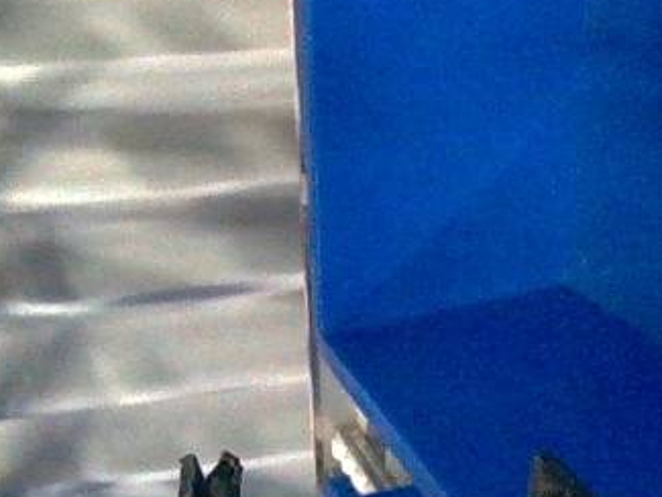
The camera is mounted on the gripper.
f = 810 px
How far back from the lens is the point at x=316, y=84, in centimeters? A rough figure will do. 48 centimeters
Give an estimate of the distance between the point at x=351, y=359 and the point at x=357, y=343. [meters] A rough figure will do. 0.02 meters
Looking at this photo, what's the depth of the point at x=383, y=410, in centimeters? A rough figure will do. 46 centimeters
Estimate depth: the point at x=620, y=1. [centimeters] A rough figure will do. 47 centimeters
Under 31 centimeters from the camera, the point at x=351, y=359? no
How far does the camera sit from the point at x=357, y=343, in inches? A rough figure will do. 21 inches
